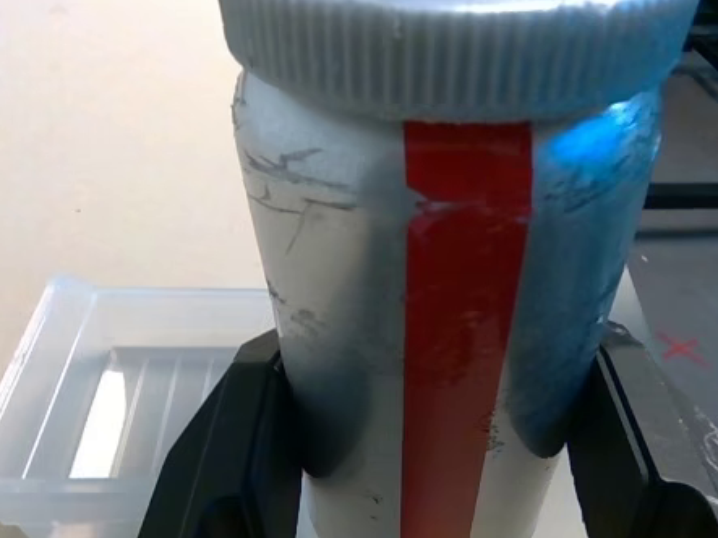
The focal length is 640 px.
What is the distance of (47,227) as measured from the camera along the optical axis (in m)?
0.310

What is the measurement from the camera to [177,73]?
0.447m

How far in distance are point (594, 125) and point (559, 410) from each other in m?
0.048

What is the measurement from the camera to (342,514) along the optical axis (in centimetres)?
10.9

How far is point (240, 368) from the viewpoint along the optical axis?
0.103 m

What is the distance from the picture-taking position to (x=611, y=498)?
0.086 m

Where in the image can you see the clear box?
[109, 410]

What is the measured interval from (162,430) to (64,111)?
0.251m

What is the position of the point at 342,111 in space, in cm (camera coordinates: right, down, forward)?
(-0.2, -1.5, 6.4)

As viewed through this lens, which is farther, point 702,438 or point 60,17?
point 60,17

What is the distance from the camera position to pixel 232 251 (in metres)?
0.304

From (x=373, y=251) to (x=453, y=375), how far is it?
0.021m

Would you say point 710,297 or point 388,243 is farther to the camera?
point 710,297

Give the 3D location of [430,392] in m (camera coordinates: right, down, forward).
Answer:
(0.009, 0.016, 0.084)

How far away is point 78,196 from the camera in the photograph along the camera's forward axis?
0.331 m

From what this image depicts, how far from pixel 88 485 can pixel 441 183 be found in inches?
5.93

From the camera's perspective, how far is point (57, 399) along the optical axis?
224mm

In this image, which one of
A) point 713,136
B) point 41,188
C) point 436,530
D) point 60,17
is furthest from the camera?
point 713,136
